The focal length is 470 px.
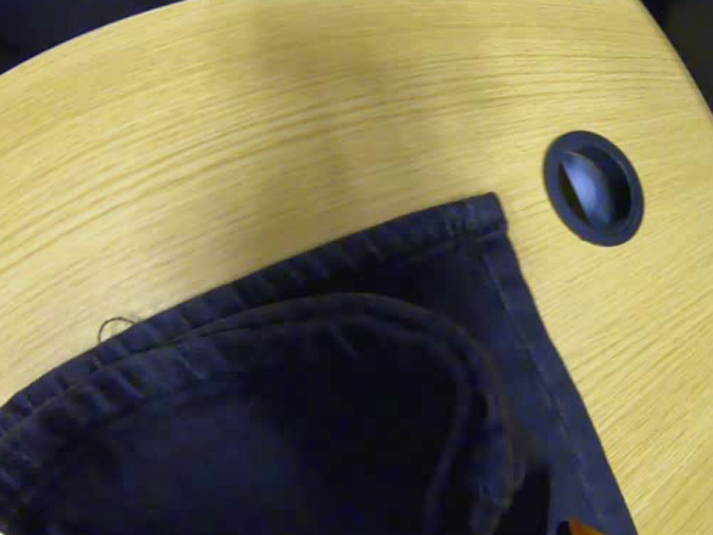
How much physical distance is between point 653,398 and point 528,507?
3.44 inches

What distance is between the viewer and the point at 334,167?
0.514ft

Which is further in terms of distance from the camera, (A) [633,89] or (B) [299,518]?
(A) [633,89]

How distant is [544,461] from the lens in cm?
14.0

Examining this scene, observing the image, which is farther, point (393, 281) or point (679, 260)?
point (679, 260)

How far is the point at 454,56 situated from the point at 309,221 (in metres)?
0.107

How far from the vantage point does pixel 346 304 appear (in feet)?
0.439

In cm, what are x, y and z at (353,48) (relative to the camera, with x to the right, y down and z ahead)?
(-1.0, -10.1, 17.1)

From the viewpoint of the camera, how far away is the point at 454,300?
147mm

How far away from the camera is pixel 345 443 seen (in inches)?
5.06

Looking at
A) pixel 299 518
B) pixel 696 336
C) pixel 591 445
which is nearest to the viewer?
pixel 299 518

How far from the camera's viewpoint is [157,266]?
0.137 m

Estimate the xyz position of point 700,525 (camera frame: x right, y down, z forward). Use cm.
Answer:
(17.3, 15.7, 15.5)

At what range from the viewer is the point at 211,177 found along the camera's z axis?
0.147 metres

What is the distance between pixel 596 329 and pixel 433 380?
0.081 metres

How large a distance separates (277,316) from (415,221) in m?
0.056

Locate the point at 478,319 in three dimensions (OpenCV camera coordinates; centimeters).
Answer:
(4.0, 1.9, 14.8)

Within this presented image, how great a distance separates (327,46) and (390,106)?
0.042 m

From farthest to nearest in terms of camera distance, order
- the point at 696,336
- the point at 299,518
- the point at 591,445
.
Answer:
the point at 696,336
the point at 591,445
the point at 299,518

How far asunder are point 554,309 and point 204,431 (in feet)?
0.437

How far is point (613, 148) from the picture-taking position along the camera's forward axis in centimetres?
19.1

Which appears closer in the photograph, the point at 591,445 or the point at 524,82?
the point at 591,445

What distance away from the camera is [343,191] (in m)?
0.155
